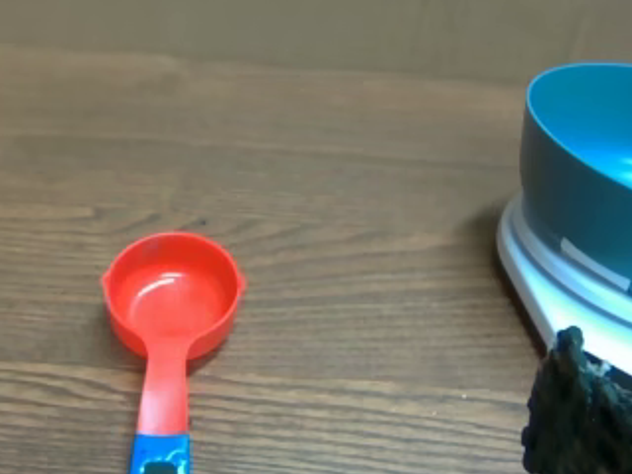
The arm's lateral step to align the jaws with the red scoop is 0.034 metres to the left.
